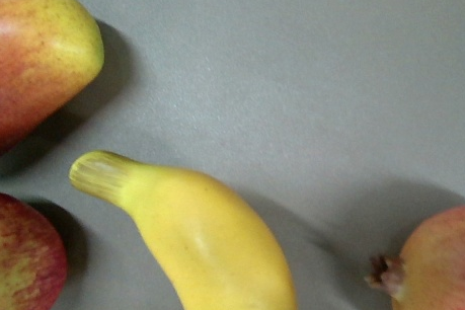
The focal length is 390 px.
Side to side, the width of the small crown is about 1.4 cm.
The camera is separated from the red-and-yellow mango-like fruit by 15.2 cm.
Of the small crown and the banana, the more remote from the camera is the small crown.
